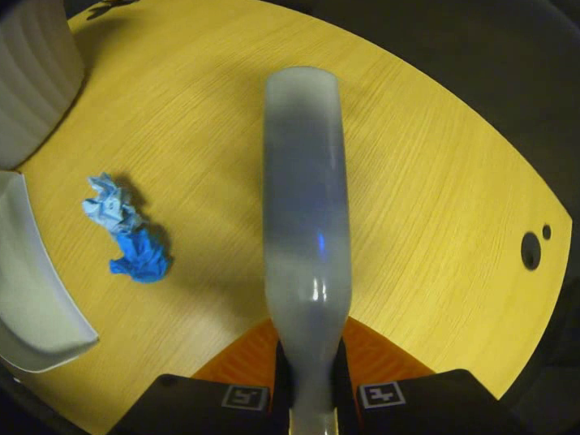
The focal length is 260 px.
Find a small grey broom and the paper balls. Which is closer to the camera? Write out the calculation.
Small grey broom: pixel (303, 188), depth: about 9.7 cm
Paper balls: pixel (126, 233), depth: about 15.2 cm
Depths: 9.7 < 15.2
Closer: small grey broom
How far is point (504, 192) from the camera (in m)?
0.254
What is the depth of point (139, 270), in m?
0.154
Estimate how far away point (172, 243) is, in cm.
17.6
